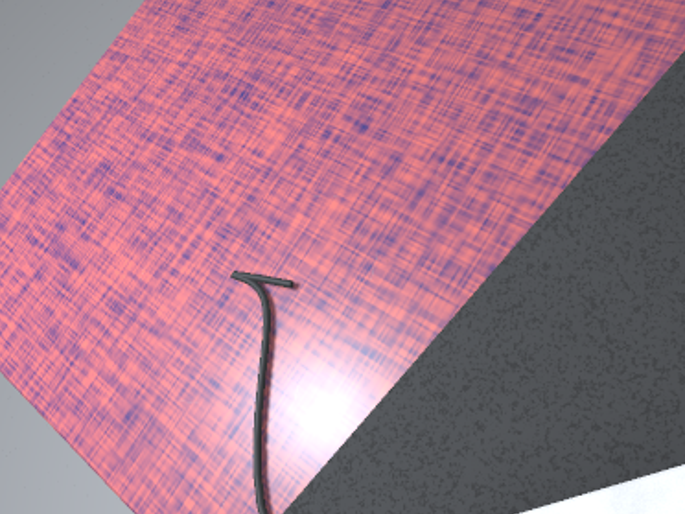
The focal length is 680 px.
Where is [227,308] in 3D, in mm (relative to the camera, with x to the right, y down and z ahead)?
(-78, 35, 465)

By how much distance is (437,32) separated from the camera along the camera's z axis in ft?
1.586

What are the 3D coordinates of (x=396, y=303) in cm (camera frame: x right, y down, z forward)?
(3.3, 2.8, 41.5)

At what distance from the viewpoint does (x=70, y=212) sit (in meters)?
0.567

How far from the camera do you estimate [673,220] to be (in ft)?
1.194

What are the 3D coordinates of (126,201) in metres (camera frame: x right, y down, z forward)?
(-0.170, -0.044, 0.545)

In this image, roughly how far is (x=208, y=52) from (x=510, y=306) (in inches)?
13.59

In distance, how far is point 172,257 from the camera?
19.82 inches

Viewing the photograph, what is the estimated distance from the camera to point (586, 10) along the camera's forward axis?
1.442 feet

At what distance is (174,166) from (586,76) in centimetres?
31.0

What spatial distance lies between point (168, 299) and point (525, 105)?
10.91 inches

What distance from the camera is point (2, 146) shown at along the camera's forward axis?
2.049 meters

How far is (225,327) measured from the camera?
460mm

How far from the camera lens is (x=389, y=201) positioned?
0.445m

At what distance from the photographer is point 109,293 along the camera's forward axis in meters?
0.514
